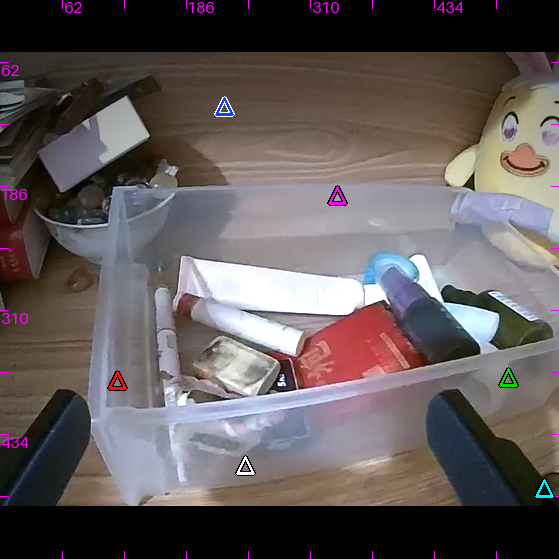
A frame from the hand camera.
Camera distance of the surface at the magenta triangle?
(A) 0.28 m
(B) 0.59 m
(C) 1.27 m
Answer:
A
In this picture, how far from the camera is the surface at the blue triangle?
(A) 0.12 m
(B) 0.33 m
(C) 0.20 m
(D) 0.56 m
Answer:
B
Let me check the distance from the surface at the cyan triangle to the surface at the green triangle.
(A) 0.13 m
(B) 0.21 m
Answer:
A
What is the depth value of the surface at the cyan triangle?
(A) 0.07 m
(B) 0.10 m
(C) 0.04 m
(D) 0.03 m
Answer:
A
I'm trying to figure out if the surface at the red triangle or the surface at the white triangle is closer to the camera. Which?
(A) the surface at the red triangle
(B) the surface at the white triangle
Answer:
A
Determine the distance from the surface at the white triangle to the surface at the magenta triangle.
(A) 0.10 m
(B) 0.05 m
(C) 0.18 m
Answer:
C
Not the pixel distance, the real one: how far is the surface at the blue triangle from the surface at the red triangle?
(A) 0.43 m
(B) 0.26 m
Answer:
B
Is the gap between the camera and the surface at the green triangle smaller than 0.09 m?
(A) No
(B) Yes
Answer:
A
